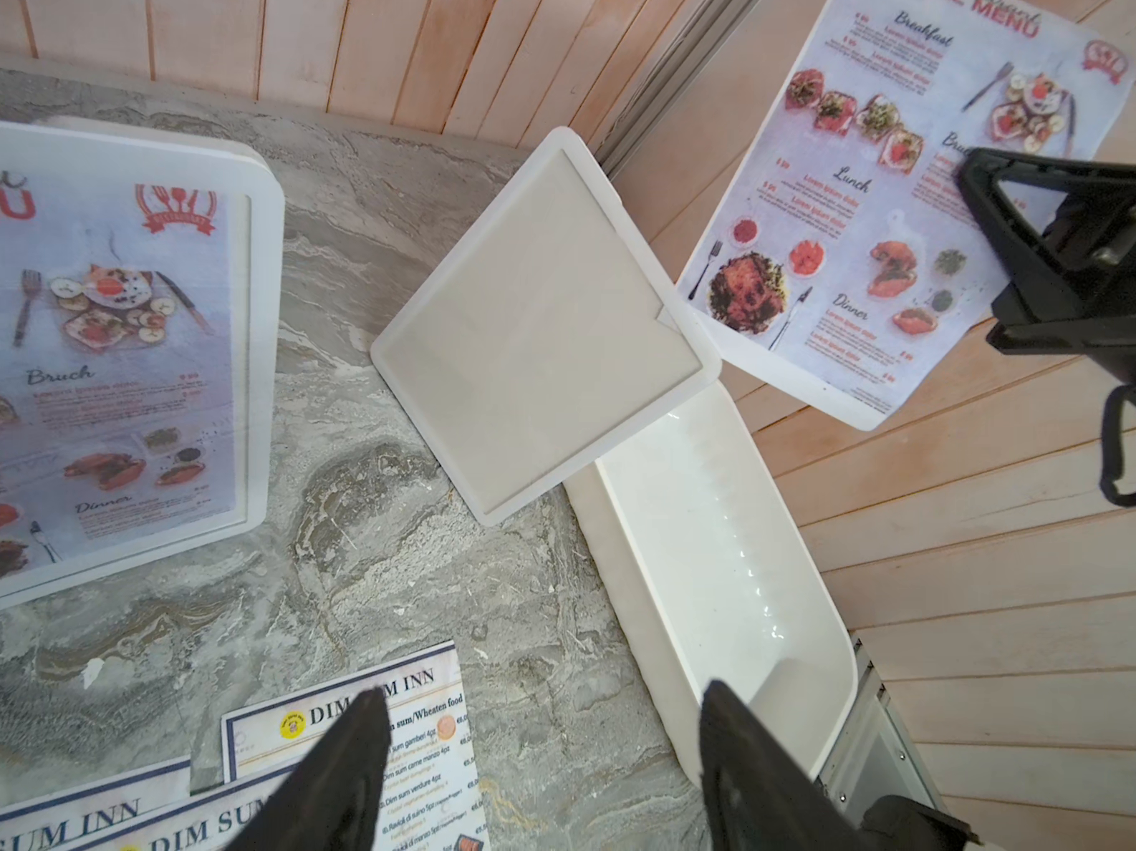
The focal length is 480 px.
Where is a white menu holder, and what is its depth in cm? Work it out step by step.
Position in the image: (528, 360)
Opposite edges: (465, 232), (608, 450)
Size in pixels = √((608 - 465)² + (450 - 232)²) = 261 px
True size ≈ 16.1 cm
Depth = focal length · true size / size in pixels = 480 · 16.1 / 261 = 29.6 cm
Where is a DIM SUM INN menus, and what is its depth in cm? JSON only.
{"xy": [844, 270], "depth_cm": 24.4}
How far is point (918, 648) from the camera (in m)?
0.599
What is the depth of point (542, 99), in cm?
58.8
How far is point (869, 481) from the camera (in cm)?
59.6
